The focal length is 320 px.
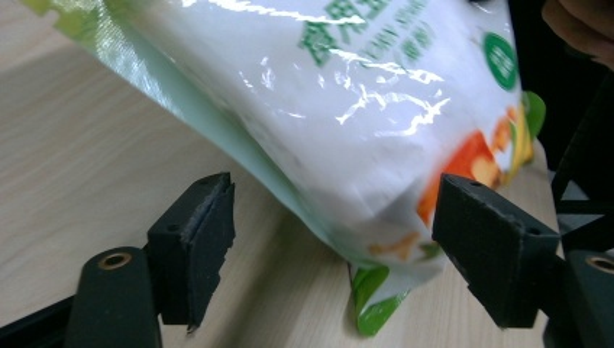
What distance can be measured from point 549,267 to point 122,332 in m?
0.083

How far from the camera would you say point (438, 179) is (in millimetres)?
97

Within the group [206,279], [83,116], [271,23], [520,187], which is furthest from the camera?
[520,187]

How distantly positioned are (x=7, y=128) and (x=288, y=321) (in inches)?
6.02

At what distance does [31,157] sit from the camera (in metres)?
0.138

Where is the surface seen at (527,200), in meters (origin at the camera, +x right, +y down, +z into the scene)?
(0.170, 0.020, 0.240)

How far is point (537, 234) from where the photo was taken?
68 millimetres

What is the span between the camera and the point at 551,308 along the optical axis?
0.066 metres

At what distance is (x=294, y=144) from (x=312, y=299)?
0.256 feet

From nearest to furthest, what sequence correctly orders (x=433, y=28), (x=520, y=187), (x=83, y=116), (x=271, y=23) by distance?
(x=271, y=23), (x=433, y=28), (x=83, y=116), (x=520, y=187)

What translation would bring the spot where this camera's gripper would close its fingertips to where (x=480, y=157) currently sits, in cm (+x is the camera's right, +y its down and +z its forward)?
(5.4, -1.4, 0.2)

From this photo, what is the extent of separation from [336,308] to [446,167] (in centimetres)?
8.3

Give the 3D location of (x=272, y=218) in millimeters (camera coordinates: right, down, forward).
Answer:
(-17, 22, 160)

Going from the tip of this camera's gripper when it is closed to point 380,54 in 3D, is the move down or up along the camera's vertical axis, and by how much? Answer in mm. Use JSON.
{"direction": "up", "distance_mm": 50}

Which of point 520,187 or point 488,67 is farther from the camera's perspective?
point 520,187

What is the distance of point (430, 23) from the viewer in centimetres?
11.9

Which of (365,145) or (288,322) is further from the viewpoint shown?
(288,322)

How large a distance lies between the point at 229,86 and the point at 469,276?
87 millimetres

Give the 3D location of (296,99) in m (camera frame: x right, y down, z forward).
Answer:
(-0.004, -0.024, 0.101)

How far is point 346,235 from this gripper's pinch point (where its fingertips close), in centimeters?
1.7

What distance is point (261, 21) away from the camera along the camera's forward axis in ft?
0.318

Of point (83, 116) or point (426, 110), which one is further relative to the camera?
point (83, 116)

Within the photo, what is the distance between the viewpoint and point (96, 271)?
0.060 meters

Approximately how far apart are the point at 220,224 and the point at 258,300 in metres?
0.063

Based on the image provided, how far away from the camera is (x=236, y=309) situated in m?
0.129

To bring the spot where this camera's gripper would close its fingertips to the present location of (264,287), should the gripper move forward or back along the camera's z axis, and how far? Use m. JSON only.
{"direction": "forward", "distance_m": 0.025}

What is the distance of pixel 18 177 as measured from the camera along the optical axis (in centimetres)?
13.1
